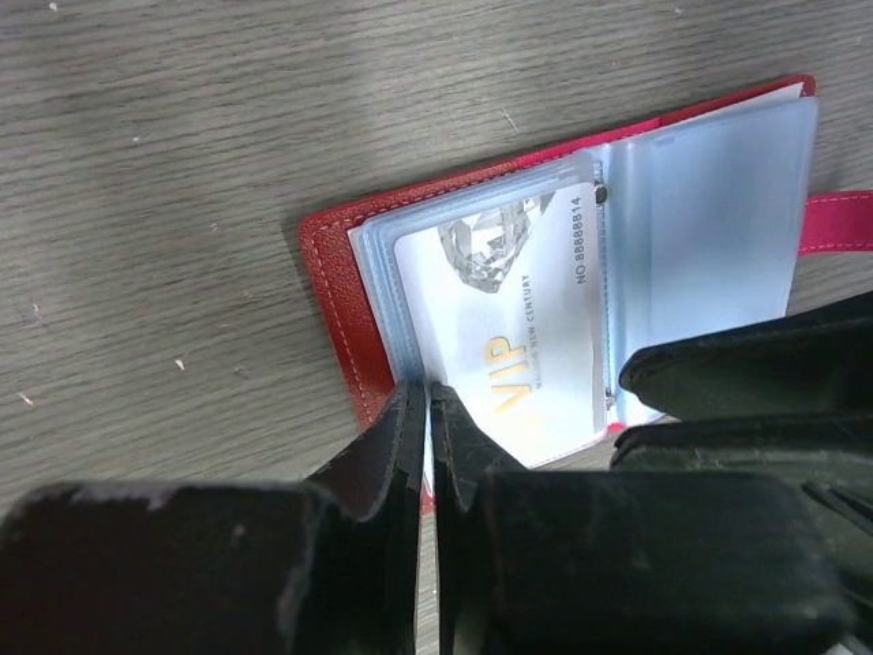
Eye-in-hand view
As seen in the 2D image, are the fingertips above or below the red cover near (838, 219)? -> below
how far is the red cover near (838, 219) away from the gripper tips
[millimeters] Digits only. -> 145
